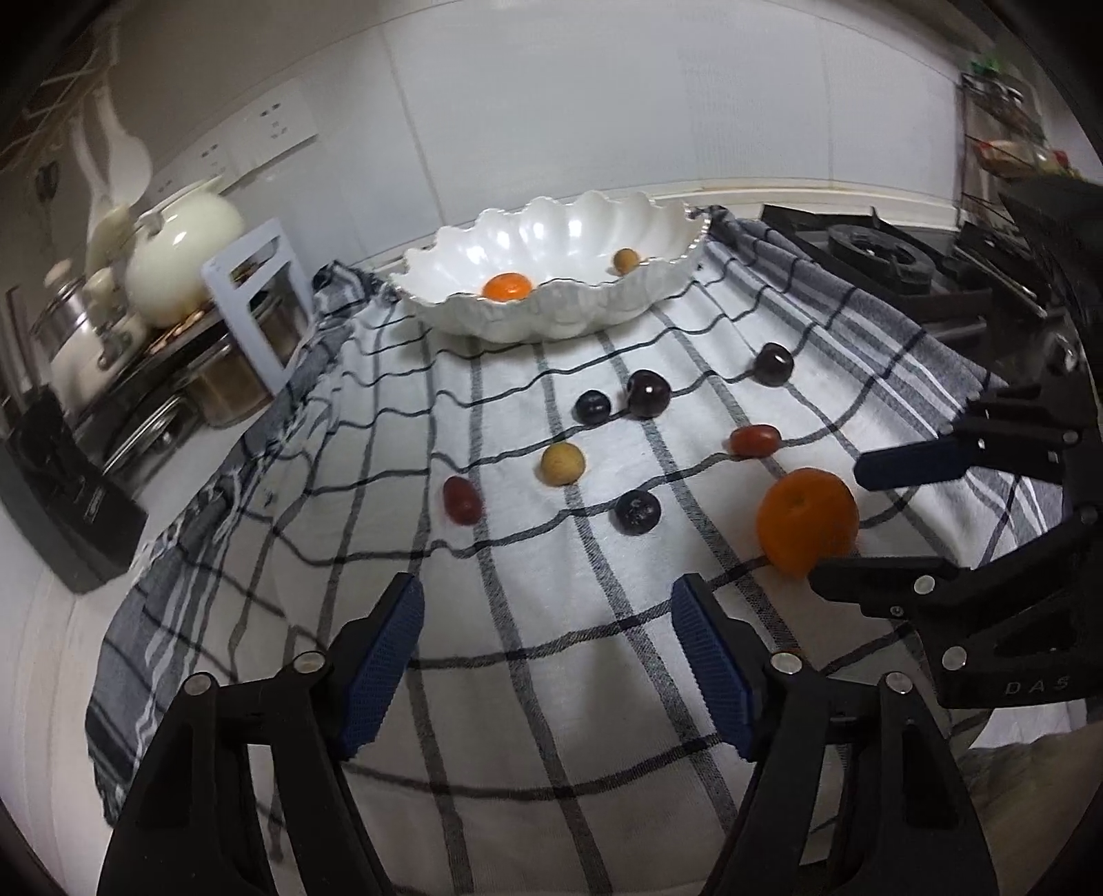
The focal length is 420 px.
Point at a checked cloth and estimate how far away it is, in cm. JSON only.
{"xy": [549, 751], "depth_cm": 13.6}
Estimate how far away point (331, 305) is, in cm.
41.4
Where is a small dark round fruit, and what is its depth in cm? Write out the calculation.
Location: (638, 508)
Edge pixels: (628, 491), (648, 531)
Apparent size = √((648 − 628)² + (531 − 491)²) = 45 px
True size ≈ 2.1 cm
Depth = focal length × true size / apparent size = 420 × 2.1 / 45 = 19.6 cm
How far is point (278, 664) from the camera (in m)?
0.180
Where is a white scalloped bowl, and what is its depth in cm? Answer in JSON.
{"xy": [560, 244], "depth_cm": 43.1}
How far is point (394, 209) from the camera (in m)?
0.417
